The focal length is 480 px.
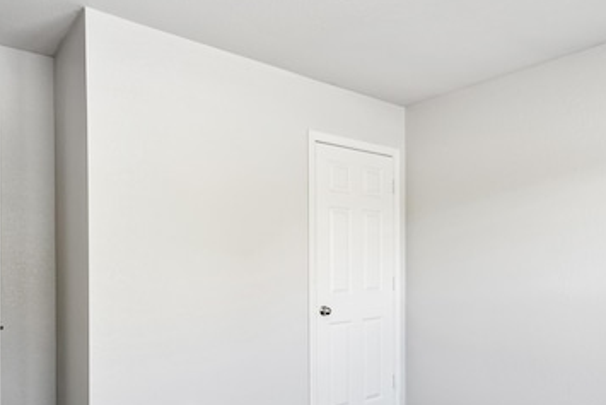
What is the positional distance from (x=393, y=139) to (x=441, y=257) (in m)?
0.99

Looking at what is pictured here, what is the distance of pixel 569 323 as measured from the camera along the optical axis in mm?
2499

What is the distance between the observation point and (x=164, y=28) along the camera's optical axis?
9.10ft

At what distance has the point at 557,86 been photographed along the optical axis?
2724mm

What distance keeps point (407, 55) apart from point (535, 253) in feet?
4.64

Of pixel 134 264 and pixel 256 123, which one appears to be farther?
pixel 256 123

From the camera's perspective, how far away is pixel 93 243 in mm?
2498

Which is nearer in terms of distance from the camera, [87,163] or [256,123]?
[87,163]

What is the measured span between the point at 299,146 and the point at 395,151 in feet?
2.85

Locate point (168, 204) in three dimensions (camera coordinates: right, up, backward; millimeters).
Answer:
(-676, -27, -2717)

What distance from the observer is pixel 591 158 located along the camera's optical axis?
2.50 metres

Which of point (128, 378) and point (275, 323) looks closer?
point (128, 378)

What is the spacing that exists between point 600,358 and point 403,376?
61.8 inches

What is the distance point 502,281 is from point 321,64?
1.77m

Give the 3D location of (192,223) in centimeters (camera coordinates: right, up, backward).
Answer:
(-57, -13, -278)

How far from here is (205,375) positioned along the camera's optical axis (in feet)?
8.93

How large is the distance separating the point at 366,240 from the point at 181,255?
134cm

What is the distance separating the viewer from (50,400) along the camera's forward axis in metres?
3.00

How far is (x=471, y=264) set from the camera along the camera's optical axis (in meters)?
3.12

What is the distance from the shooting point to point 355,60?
298 cm

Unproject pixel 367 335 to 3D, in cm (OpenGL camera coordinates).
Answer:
(48, -98, -341)
